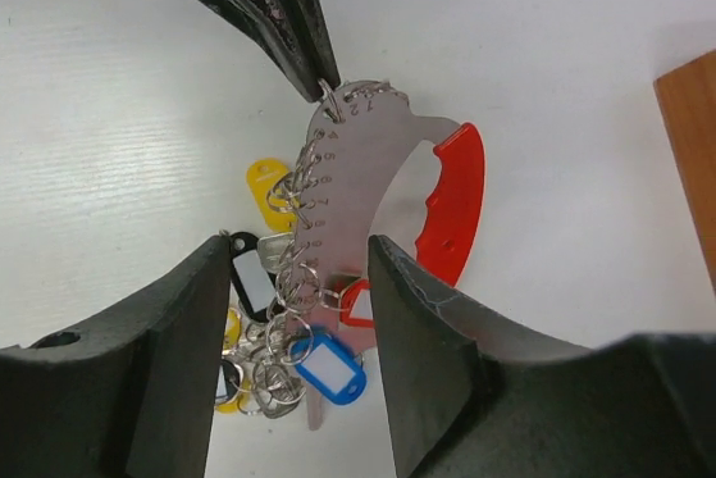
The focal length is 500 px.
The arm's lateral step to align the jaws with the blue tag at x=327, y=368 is 1.2 cm right.
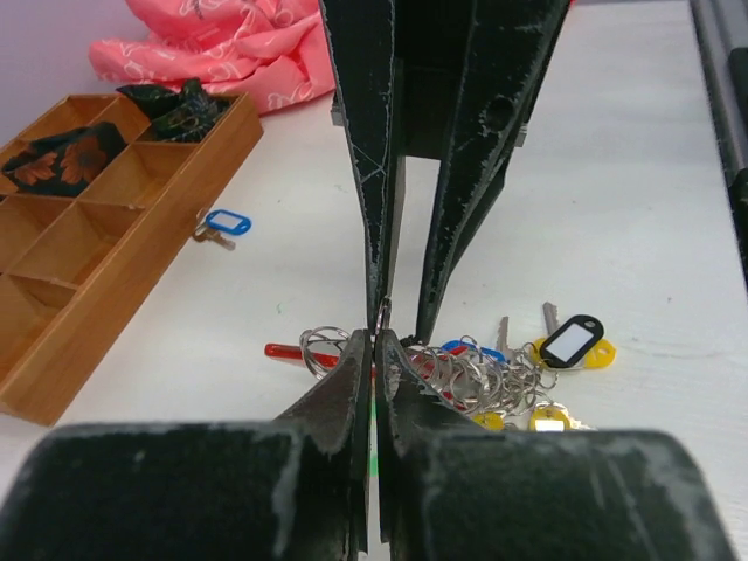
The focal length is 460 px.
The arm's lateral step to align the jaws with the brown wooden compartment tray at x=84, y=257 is 26.2 cm left.
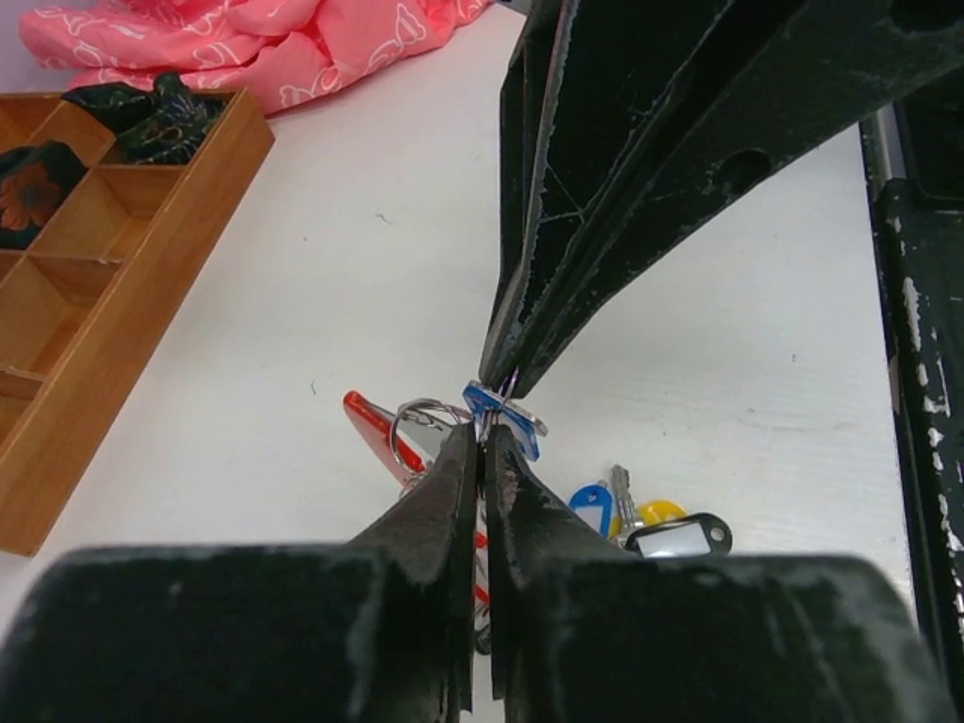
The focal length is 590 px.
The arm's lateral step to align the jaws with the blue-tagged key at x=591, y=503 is 5.0 cm right.
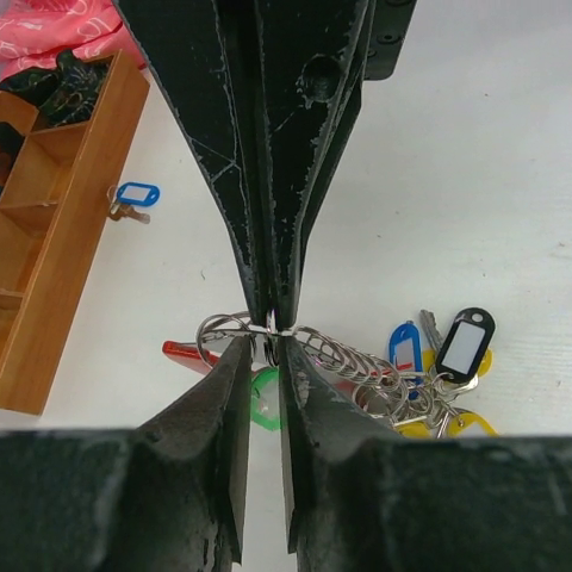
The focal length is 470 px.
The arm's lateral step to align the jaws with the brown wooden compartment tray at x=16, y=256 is 23.8 cm left.
